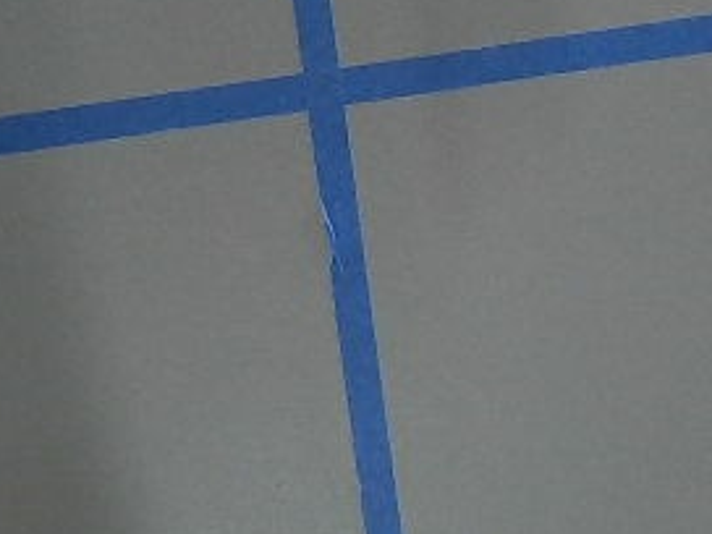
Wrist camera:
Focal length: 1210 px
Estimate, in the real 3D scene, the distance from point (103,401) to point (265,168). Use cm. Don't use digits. Eight centimetres
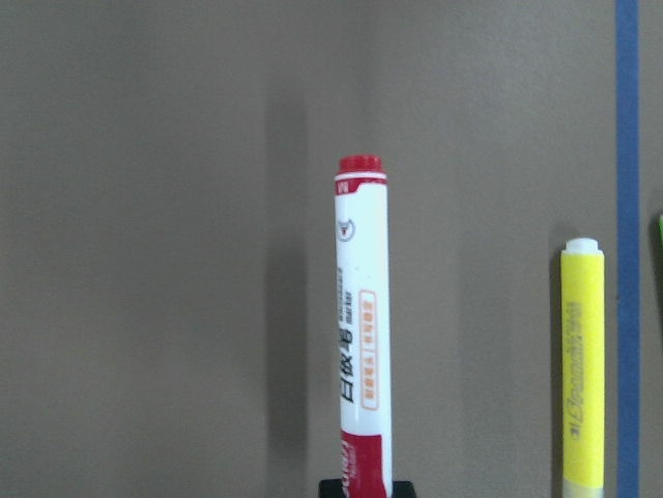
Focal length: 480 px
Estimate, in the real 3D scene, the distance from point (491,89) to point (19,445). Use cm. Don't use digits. Twenty-six centimetres
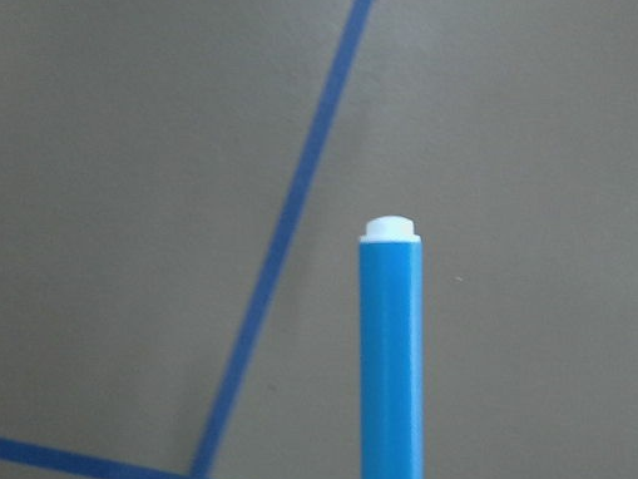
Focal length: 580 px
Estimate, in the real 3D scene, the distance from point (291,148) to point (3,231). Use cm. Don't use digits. Fourteen centimetres
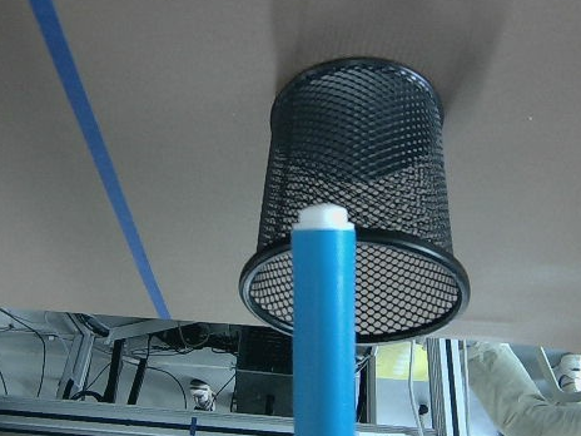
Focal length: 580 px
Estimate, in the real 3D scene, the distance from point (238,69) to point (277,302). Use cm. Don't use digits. Eleven centimetres
